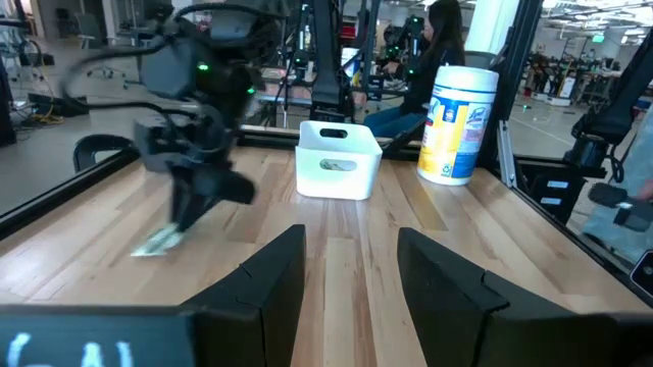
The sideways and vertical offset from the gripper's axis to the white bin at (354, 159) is 28 mm to the right and 80 mm down.
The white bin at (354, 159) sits 408 mm from the gripper's fingertips.
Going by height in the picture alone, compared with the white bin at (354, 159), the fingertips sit lower.
